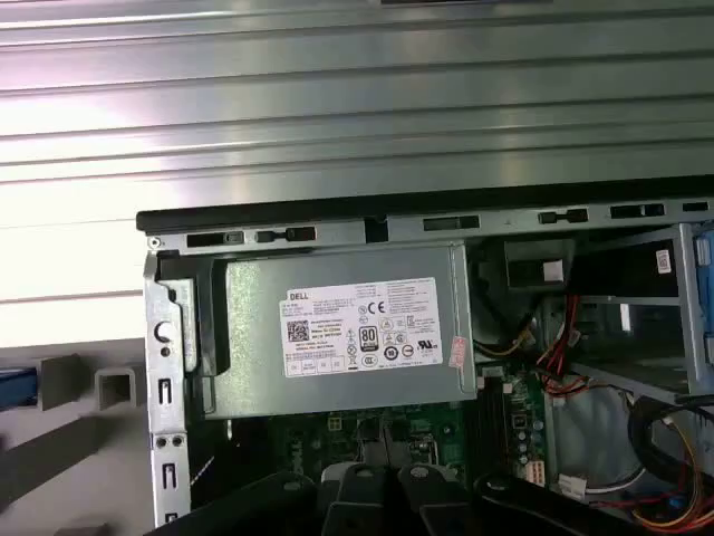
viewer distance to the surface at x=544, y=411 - 36.1 centimetres.
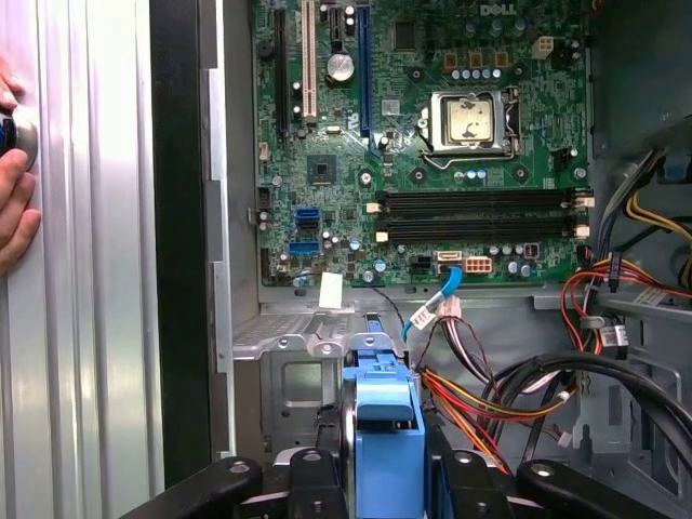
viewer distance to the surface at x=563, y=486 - 9.7 centimetres.
